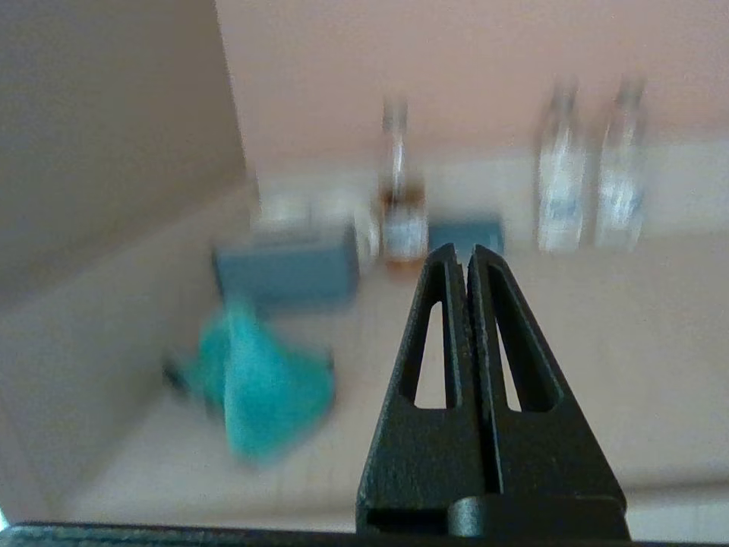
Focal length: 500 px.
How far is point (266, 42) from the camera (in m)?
0.70
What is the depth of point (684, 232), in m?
0.80
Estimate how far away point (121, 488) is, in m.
0.37
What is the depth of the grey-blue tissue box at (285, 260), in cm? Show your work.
Real size ≈ 10.0 cm
Edges: (283, 231), (289, 308)
Size in the image = √((289 - 283)² + (308 - 231)²) = 77 px
Distance = focal length · real size / size in the image = 500 · 10.0 / 77 = 64.9 cm
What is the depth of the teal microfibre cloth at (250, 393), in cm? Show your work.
Real size ≈ 8.3 cm
Edges: (226, 432), (283, 343)
Size in the image = √((283 - 226)² + (432 - 343)²) = 106 px
Distance = focal length · real size / size in the image = 500 · 8.3 / 106 = 39.2 cm
